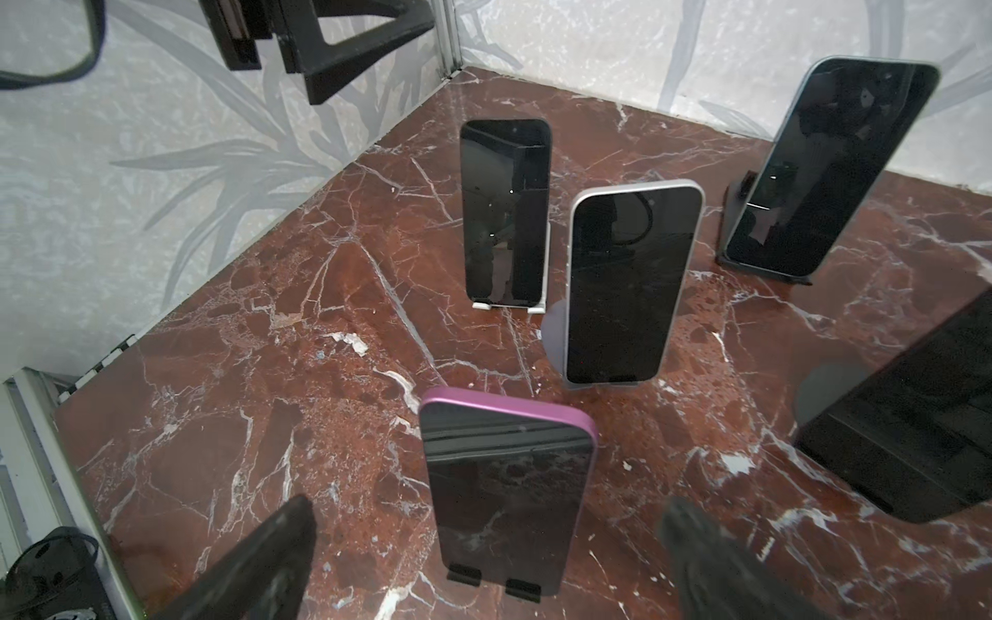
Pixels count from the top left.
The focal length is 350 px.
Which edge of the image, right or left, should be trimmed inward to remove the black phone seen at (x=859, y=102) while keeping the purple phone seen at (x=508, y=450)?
right
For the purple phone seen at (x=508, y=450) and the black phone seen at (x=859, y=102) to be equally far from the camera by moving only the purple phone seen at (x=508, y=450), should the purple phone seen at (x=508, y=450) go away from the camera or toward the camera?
away from the camera
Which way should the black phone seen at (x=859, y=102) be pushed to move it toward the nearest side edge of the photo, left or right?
right
